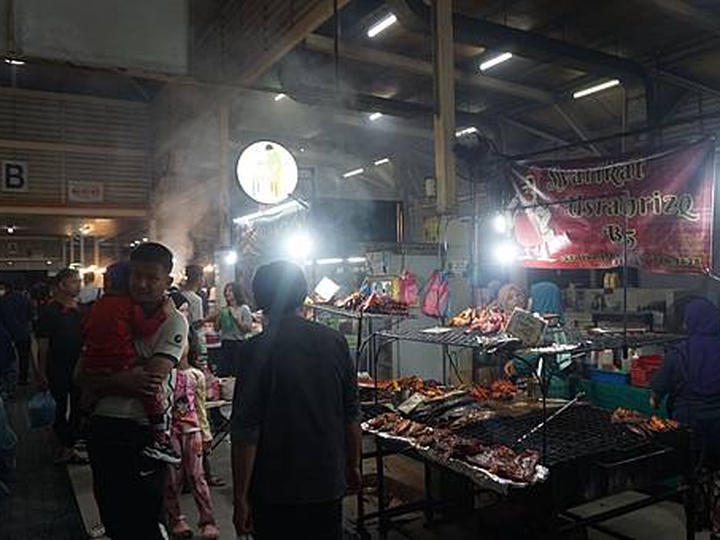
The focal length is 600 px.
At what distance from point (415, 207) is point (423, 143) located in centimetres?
163

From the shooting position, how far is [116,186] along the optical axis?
14.0 m

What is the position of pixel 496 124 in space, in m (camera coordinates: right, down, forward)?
(3.06, -3.24, 13.20)

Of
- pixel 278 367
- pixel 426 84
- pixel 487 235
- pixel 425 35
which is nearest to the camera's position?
pixel 278 367

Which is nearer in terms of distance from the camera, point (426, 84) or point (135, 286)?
point (135, 286)

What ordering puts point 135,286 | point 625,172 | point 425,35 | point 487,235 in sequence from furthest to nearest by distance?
1. point 425,35
2. point 487,235
3. point 625,172
4. point 135,286

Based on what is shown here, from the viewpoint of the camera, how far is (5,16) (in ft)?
21.7

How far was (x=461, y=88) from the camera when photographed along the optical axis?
1196cm

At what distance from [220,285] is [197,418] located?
5.97 m

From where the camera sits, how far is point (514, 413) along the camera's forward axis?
4457 millimetres

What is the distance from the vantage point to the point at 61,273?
6.83 metres

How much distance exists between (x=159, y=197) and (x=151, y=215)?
20.5 inches

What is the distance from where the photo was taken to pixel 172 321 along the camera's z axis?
3467mm

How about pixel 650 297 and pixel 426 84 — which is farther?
pixel 426 84

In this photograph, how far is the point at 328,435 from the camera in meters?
2.74

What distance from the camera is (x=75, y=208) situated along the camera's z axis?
13.5m

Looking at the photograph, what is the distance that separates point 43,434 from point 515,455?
6881 mm

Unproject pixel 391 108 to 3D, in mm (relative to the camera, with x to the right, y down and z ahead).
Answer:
(544, -2724, 10087)

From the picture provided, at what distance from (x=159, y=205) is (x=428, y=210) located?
6.06 m

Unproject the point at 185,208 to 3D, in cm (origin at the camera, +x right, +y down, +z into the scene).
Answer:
(-379, -133, 1324)

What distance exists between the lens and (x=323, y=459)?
2702mm

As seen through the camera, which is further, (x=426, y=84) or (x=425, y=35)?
(x=426, y=84)

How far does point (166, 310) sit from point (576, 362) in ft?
16.1
